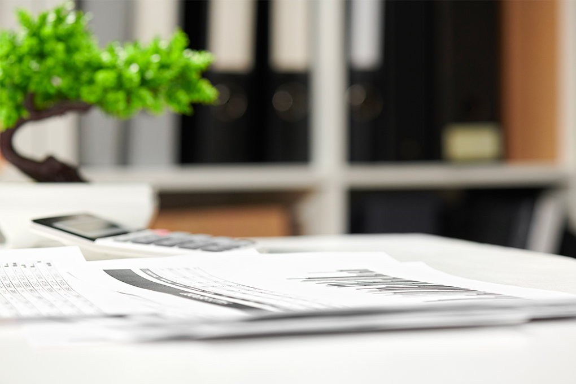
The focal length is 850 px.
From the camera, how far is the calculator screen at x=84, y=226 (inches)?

It's roughly 25.9 inches from the lens.

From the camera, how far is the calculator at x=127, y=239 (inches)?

It's roughly 25.1 inches from the lens.

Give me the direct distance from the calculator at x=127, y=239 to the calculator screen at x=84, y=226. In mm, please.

That's roughly 43 millimeters.

